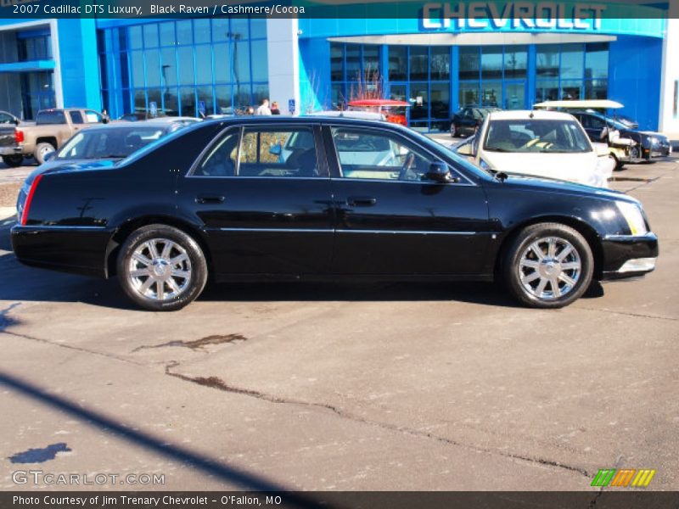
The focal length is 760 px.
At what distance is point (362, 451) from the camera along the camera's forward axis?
3898 millimetres

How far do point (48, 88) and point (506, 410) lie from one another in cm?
4767

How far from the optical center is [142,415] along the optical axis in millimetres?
4391

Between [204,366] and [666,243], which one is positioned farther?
[666,243]

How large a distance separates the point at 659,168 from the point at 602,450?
18.7 meters

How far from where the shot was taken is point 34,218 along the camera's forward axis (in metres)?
6.63

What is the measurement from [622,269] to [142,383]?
13.4 feet

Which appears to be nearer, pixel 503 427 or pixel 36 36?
pixel 503 427

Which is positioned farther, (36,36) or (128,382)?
(36,36)

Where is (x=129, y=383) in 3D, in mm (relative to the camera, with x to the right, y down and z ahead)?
(-1345, 829, 4879)

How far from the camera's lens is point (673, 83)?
3881 centimetres

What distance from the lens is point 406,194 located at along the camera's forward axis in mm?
6379

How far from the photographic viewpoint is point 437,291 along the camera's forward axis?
719cm

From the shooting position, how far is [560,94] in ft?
126

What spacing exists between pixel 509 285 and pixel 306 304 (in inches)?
70.0

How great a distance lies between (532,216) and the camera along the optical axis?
638cm

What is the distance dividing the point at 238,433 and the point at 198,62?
113 feet

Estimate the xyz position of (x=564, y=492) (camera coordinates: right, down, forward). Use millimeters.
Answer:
(1031, 1090, 3488)

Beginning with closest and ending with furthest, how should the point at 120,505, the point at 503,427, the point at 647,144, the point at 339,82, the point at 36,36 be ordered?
the point at 120,505 → the point at 503,427 → the point at 647,144 → the point at 339,82 → the point at 36,36

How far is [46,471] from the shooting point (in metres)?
3.71

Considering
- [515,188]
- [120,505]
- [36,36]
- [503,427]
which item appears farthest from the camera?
[36,36]

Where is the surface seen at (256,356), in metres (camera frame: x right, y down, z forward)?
(-0.59, 0.72, 5.40)

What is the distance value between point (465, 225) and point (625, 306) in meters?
1.62
